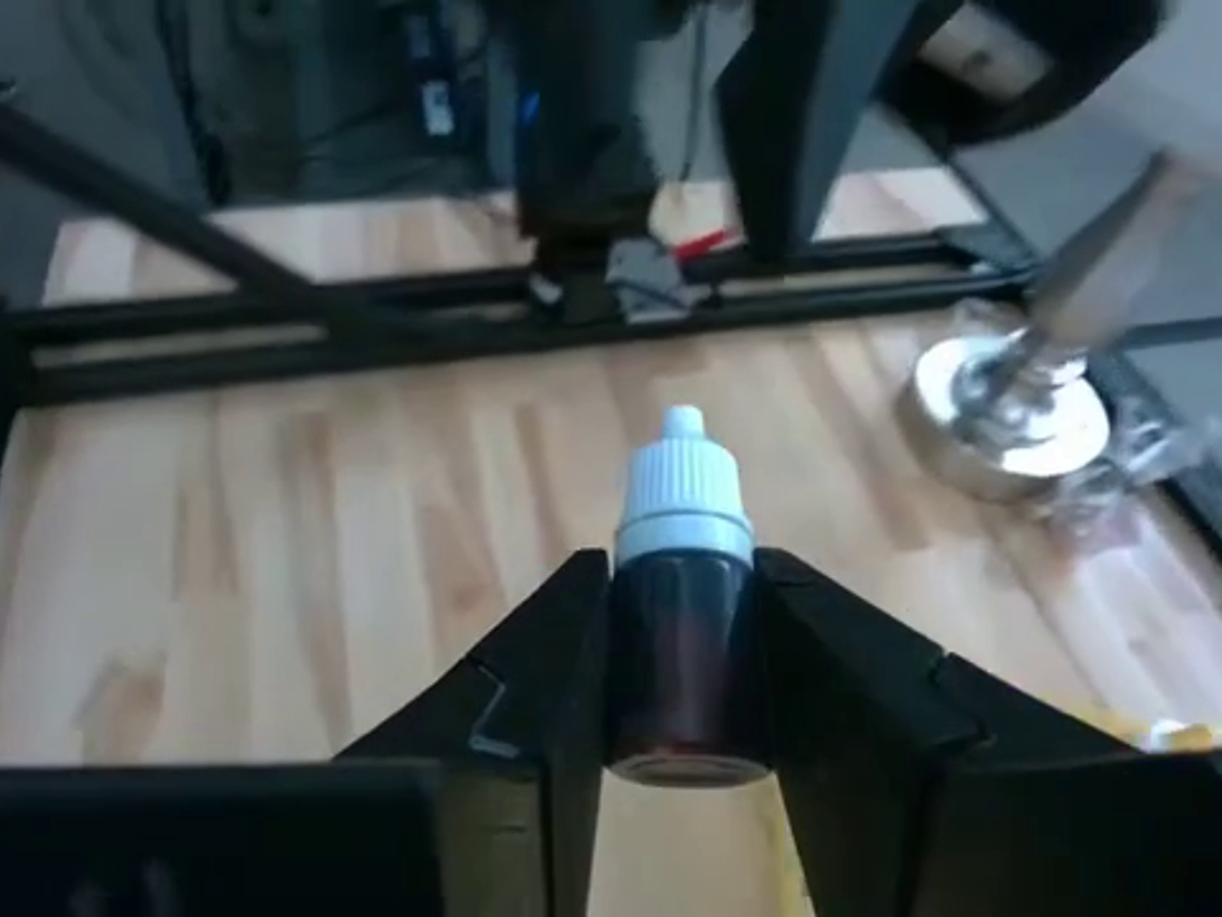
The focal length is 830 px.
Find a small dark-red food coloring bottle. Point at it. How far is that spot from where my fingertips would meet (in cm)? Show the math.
Where the fingertips would meet: pixel (696, 592), depth ~ 10.9 cm
Small dark-red food coloring bottle: pixel (681, 648), depth ~ 8.9 cm
Forward = object depth - fingertip depth = 8.9 - 10.9 = -2.0 cm
Right of the fingertips ~ -0.4 cm
Down from the fingertips ~ 0.3 cm
Straight-line distance = sqrt(forward**2 + right**2 + down**2) = sqrt((-2.0)**2 + (-0.4)**2 + 0.3**2) = 2.1 cm
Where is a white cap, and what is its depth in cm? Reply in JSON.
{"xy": [683, 500], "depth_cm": 10.0}
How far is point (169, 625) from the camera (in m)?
0.432
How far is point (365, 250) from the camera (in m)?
0.628
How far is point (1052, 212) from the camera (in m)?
2.296
